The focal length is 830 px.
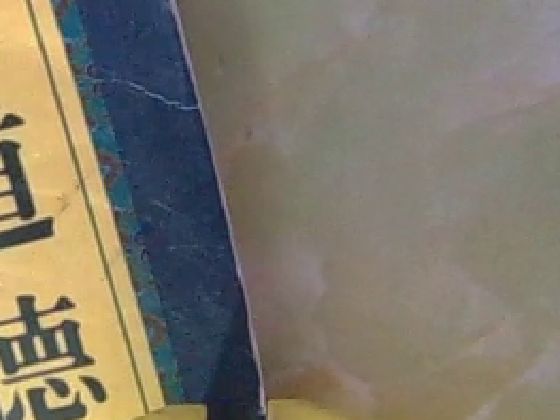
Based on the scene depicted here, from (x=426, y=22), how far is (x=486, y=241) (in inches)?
0.89

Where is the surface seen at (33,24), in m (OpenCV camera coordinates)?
(-0.026, -0.019, 0.084)

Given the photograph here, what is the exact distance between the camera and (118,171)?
89mm

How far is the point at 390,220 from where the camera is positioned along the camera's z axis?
8.9 centimetres

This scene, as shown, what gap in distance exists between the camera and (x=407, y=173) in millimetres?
87

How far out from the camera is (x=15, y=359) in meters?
0.09

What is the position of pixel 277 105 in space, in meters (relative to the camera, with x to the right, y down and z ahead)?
(0.000, -0.012, 0.093)

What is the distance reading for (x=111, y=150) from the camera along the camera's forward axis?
0.09 meters

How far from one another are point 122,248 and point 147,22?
2.5 centimetres

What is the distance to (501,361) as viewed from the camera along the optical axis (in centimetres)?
8.7

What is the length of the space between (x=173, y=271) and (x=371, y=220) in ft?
0.07

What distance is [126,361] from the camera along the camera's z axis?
94 millimetres

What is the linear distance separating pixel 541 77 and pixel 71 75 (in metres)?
0.05

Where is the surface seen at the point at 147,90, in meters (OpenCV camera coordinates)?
(-0.014, -0.013, 0.087)

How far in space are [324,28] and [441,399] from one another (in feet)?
0.14

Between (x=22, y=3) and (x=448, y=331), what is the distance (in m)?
0.06

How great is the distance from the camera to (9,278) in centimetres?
9.2

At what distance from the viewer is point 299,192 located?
0.310 ft
